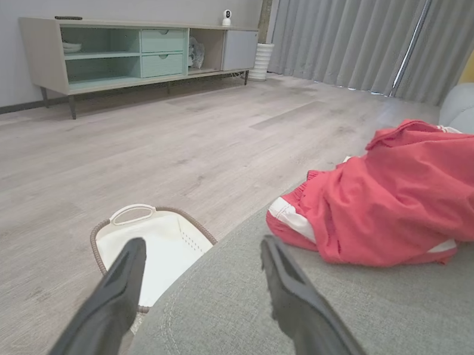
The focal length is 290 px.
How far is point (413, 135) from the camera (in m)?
0.274
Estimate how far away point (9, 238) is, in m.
0.837
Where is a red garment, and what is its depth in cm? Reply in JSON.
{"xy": [415, 197], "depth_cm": 25.1}
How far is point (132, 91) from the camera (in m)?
2.429
